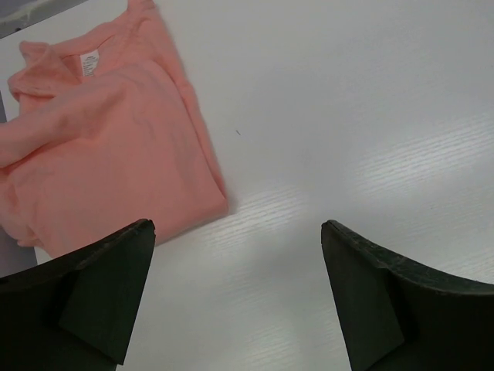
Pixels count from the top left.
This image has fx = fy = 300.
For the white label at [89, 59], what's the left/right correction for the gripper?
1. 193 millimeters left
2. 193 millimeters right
1. 193 millimeters left
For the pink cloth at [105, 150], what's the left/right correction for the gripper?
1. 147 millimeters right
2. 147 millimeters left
2. 147 millimeters left
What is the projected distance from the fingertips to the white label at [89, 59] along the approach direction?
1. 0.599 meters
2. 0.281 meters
2. 0.281 meters
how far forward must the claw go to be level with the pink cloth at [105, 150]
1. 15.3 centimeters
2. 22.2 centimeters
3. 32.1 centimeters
1. 15.3 centimeters
